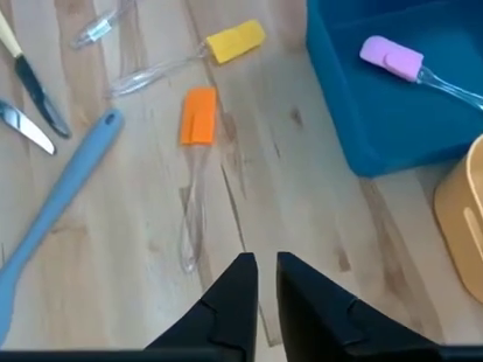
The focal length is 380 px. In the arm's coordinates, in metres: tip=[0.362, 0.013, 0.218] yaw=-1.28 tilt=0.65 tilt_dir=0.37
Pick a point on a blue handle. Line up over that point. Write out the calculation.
Blue handle: at (104, 132)
Going straight down, the gripper lands at: (263, 303)
Gap right in the image ≈ -0.145 m
Gap up in the image ≈ 0.153 m
Image right, in the arm's axes = (cos(yaw), sin(yaw)) = (cos(-1.28), sin(-1.28)) = (0.287, -0.958)
Image up, in the arm's axes = (-sin(yaw), cos(yaw)) = (0.958, 0.287)
Move = gap right · image right + gap up · image up = -0.145 · (0.287, -0.958) + 0.153 · (0.958, 0.287) = (0.105, 0.183) m
Goal = tip + move = (0.362, 0.013) + (0.105, 0.183) = (0.467, 0.196) m
Length of the move = √(0.105² + 0.183²) = 0.211 m
Lined up already (within 0.02 m)? 0.211 ≥ 0.02, so no
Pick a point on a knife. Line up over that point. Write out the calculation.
Knife: at (21, 70)
Going straight down, the gripper lands at: (263, 303)
Gap right in the image ≈ -0.239 m
Gap up in the image ≈ 0.226 m
Image right, in the arm's axes = (cos(yaw), sin(yaw)) = (cos(-1.28), sin(-1.28)) = (0.287, -0.958)
Image up, in the arm's axes = (-sin(yaw), cos(yaw)) = (0.958, 0.287)
Move = gap right · image right + gap up · image up = -0.239 · (0.287, -0.958) + 0.226 · (0.958, 0.287) = (0.148, 0.294) m
Goal = tip + move = (0.362, 0.013) + (0.148, 0.294) = (0.510, 0.307) m
Length of the move = √(0.148² + 0.294²) = 0.329 m
Lined up already (within 0.02 m)? 0.329 ≥ 0.02, so no
